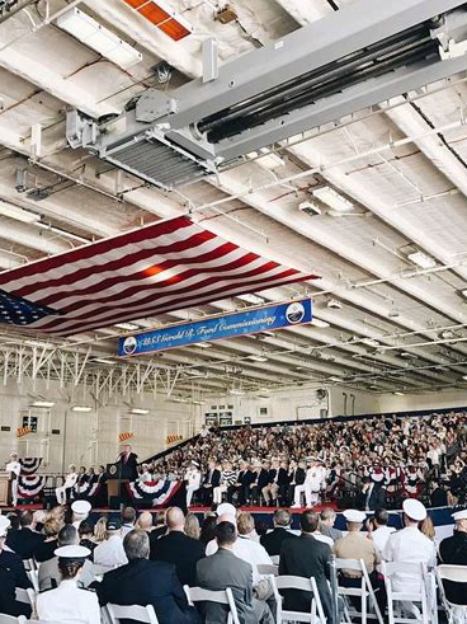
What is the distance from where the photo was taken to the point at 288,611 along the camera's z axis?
18.6 ft

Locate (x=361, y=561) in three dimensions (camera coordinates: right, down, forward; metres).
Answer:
(1.24, 2.41, 6.28)

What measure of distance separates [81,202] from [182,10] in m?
4.98

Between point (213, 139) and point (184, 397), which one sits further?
point (184, 397)

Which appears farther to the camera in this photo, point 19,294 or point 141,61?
point 19,294

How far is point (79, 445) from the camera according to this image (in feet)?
92.8

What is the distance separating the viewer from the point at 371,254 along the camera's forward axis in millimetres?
13733

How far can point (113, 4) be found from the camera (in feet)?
19.7

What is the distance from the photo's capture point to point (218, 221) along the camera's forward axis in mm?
11783

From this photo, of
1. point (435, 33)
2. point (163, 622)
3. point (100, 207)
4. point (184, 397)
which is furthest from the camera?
point (184, 397)

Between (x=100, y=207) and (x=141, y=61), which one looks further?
(x=100, y=207)

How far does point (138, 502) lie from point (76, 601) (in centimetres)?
1723

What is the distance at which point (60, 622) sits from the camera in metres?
4.00

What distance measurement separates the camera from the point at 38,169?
9411mm

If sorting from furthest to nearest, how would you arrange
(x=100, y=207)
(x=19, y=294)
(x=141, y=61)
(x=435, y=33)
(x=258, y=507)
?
1. (x=258, y=507)
2. (x=19, y=294)
3. (x=100, y=207)
4. (x=141, y=61)
5. (x=435, y=33)

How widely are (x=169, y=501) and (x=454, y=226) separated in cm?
1268

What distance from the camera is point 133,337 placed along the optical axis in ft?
55.8

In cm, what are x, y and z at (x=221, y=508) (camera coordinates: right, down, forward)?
(-14, 225, 735)

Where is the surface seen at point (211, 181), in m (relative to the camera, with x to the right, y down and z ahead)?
(-0.33, -1.94, 9.45)

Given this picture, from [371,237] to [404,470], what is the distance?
8.83m

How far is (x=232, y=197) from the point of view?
9803 millimetres

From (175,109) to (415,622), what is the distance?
555 cm

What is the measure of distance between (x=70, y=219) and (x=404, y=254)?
7.10m
